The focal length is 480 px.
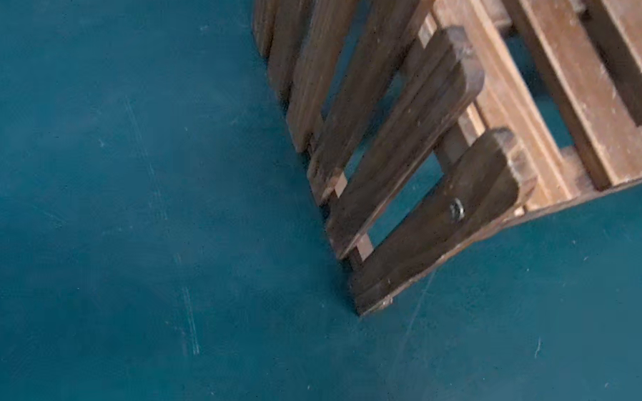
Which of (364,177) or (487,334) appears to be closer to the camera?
(364,177)

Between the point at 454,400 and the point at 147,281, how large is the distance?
0.632 feet

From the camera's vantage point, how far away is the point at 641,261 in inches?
13.92

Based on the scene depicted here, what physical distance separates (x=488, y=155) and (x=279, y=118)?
0.191 m

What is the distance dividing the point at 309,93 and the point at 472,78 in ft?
0.431

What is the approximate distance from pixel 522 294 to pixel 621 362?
79 mm

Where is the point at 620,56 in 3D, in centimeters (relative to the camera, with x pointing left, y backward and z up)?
(-12.0, -20.4, 5.3)

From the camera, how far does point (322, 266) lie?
293 mm

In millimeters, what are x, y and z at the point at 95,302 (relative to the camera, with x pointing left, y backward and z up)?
(124, -255, -53)

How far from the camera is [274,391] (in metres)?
0.262

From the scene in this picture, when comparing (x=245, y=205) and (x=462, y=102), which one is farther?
(x=245, y=205)

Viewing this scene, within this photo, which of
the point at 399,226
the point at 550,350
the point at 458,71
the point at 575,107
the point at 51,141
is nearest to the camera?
the point at 458,71

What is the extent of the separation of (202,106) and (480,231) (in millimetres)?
205

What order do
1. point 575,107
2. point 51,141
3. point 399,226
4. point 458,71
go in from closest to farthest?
point 458,71, point 575,107, point 399,226, point 51,141

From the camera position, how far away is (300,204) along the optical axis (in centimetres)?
30.4

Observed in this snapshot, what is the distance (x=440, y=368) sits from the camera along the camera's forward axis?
290 mm

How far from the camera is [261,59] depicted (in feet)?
1.091

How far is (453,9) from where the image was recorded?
179 millimetres

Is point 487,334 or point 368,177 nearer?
point 368,177

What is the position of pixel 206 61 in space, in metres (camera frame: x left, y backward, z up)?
(0.077, -0.324, 0.085)

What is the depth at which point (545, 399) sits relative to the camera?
301 mm

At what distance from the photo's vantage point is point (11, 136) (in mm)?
276

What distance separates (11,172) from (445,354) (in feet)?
0.902
